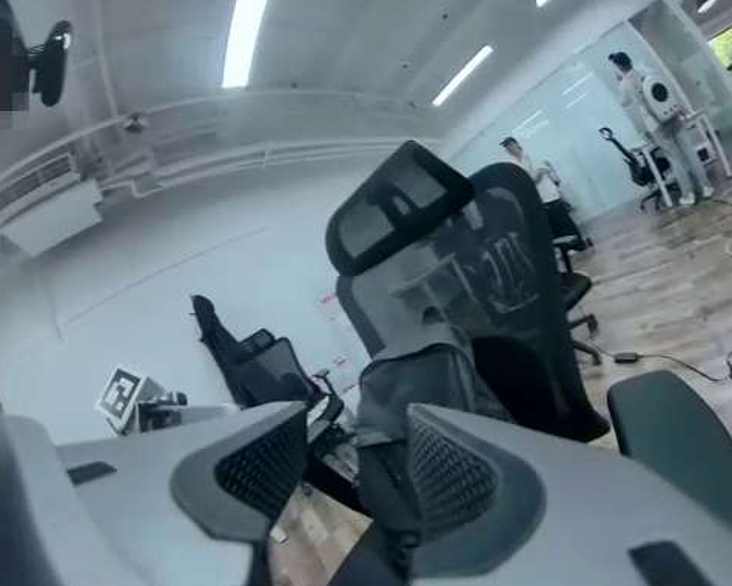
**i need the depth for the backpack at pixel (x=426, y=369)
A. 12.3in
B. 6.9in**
A. 12.3in

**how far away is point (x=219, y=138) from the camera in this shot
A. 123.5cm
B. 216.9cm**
B. 216.9cm

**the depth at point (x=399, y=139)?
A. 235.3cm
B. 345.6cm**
B. 345.6cm

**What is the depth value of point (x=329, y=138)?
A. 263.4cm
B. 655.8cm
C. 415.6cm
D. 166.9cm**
A. 263.4cm

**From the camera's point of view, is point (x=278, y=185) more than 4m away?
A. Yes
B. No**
B. No

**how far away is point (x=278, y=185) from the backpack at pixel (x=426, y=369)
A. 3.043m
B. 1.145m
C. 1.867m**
A. 3.043m

